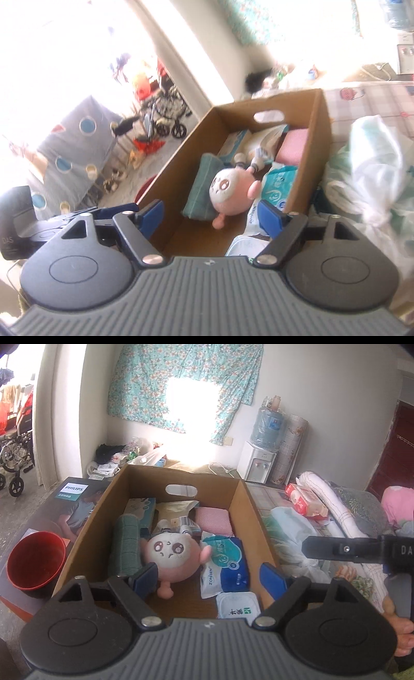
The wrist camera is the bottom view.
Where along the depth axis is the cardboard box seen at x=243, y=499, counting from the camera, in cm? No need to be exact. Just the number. 43
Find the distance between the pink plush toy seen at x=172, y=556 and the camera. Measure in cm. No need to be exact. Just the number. 29
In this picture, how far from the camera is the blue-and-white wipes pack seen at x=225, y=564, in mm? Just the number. 336
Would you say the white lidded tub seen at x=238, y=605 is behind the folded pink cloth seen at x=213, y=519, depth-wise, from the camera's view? nope
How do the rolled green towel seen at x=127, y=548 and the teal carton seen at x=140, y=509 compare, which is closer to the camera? rolled green towel
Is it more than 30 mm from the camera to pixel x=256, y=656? yep
